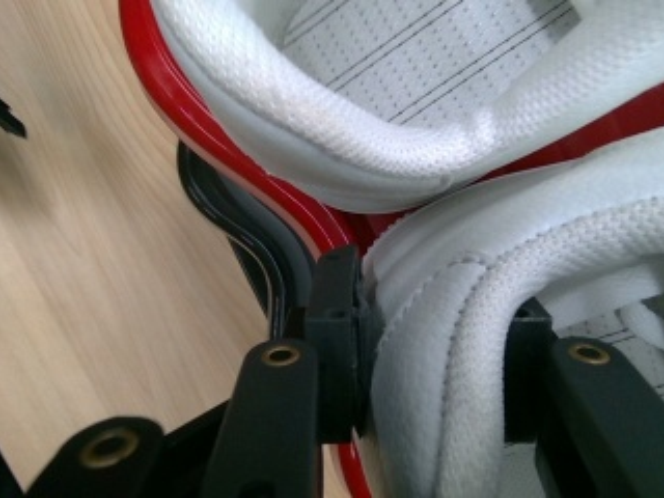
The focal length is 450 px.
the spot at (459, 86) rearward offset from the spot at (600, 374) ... 2.5 inches
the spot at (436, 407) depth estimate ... 2.7 inches
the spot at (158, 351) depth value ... 17.4 inches
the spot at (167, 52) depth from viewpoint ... 6.1 inches
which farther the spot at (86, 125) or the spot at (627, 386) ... The spot at (86, 125)
